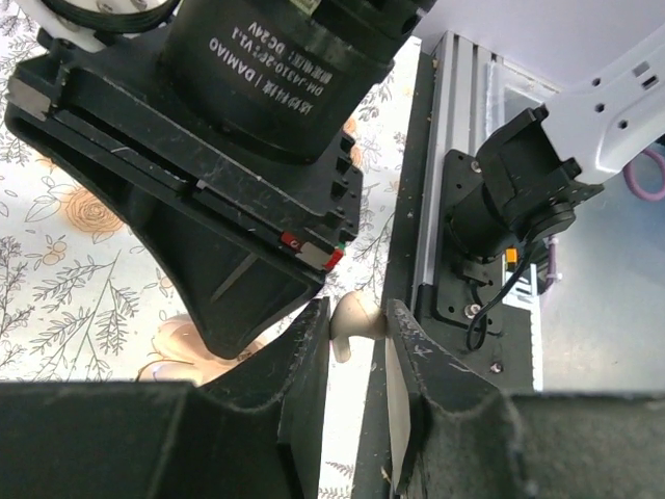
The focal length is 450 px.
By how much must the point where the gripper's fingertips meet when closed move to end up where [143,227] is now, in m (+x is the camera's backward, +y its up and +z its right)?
(-0.001, 0.028, -0.069)

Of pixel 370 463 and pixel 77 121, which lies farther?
pixel 370 463

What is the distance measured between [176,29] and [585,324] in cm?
46.4

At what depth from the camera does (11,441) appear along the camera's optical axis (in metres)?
0.033

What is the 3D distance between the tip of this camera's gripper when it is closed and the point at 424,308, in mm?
259

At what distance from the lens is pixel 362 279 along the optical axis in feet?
1.280

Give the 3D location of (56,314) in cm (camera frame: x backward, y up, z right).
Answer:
(-30.7, -4.3, -18.3)

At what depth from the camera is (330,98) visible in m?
0.123

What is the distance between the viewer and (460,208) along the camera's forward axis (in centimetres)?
41.5

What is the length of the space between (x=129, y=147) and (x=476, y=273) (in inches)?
13.82

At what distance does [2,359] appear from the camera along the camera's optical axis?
0.943ft

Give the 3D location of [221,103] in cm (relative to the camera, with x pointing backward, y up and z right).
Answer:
(-12.1, 3.9, -2.9)

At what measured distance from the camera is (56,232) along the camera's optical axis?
0.331 metres

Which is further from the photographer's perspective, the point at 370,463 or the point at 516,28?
the point at 516,28

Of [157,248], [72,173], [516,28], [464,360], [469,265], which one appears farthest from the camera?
[516,28]

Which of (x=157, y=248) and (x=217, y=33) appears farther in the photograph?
(x=157, y=248)

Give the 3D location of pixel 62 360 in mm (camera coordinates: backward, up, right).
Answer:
(-297, -71, -173)

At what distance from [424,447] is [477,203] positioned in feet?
1.176

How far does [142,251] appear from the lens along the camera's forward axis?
1.126 feet

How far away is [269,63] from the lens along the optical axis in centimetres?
11.3

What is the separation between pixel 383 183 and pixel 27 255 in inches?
11.76

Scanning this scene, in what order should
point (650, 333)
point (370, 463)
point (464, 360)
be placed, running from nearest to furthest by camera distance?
point (370, 463) < point (464, 360) < point (650, 333)

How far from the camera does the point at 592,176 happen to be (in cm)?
29.8

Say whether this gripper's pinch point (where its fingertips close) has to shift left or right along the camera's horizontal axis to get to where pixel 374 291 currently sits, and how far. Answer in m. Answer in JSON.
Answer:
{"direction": "right", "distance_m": 0.029}

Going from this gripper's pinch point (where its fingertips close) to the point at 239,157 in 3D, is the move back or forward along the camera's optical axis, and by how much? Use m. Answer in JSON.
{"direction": "back", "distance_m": 0.027}

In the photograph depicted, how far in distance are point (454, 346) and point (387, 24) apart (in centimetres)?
32.2

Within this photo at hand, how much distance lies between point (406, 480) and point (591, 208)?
21.71 inches
